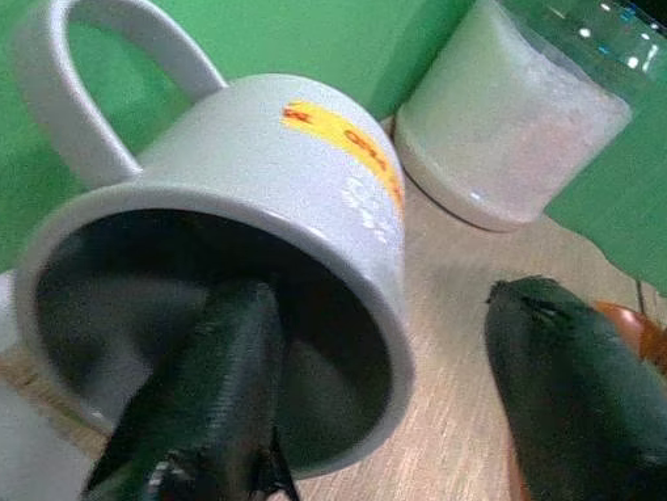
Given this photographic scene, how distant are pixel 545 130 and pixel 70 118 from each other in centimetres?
24.3

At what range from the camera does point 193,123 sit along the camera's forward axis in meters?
0.119

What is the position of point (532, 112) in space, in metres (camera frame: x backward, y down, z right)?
(-0.269, -0.071, 0.102)

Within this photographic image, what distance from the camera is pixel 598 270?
0.380m

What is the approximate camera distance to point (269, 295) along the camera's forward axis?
0.092m

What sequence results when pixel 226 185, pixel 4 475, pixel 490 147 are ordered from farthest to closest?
pixel 490 147, pixel 4 475, pixel 226 185

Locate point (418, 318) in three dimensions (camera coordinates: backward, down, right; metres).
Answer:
(-0.246, 0.031, 0.039)

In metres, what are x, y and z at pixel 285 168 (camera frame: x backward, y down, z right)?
(-0.108, -0.016, -0.010)

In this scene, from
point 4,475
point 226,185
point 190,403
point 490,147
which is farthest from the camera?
point 490,147

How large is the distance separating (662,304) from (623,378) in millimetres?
384

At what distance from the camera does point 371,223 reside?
11.3 cm

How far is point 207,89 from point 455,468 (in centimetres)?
15.4

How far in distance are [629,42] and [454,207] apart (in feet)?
0.402

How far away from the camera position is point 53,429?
0.443 feet

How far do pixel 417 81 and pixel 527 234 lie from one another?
0.128 m

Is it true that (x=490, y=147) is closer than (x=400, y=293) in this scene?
No

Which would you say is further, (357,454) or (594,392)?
(357,454)

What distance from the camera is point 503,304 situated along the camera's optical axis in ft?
0.302

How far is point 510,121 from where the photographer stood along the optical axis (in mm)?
276

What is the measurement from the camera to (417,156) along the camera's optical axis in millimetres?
321

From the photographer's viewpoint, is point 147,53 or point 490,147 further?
point 490,147

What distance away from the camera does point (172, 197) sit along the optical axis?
92 millimetres

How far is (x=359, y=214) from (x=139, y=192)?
1.70 inches
